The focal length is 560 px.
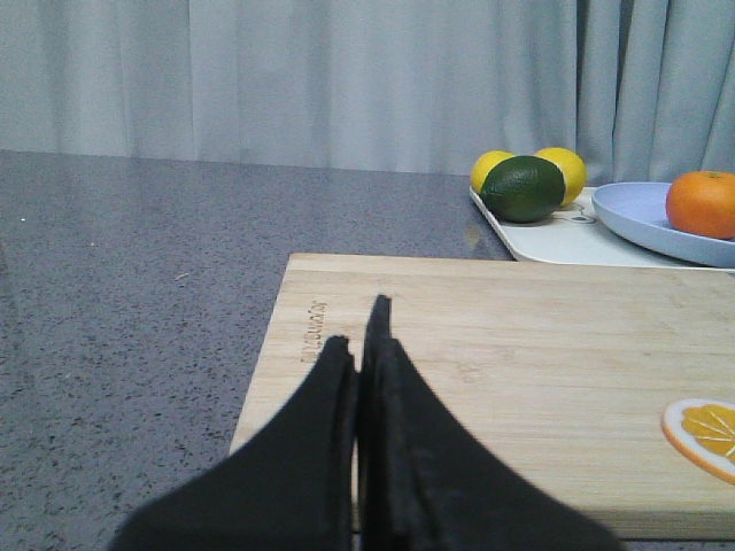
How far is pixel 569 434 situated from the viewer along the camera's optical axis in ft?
0.783

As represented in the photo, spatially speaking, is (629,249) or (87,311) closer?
(87,311)

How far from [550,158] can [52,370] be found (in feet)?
1.653

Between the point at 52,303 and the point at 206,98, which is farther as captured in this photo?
the point at 206,98

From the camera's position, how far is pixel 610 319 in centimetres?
34.3

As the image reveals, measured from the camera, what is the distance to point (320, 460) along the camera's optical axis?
0.071 metres

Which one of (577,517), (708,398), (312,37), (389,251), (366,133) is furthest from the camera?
(366,133)

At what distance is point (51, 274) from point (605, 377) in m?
0.367

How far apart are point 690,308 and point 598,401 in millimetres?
147

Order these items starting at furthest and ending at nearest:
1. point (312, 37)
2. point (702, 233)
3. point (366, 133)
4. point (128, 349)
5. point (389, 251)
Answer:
point (366, 133), point (312, 37), point (702, 233), point (389, 251), point (128, 349)

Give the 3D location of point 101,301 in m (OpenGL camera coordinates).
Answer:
(-0.172, -0.033, -0.366)

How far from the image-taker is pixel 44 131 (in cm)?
75.5

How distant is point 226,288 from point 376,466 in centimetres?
32.0

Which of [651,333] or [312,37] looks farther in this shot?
[312,37]

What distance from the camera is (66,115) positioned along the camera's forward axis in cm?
74.7

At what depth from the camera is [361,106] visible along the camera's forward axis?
75.1 cm

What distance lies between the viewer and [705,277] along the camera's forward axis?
0.418 m

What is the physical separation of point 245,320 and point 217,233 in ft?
0.574

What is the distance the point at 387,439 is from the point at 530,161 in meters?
0.507

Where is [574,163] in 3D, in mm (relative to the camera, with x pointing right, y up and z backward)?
(222, 93, -609)

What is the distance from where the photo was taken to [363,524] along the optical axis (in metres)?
0.096

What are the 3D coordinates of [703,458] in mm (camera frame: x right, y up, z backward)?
(132, -82, -224)

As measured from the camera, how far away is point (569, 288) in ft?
1.262
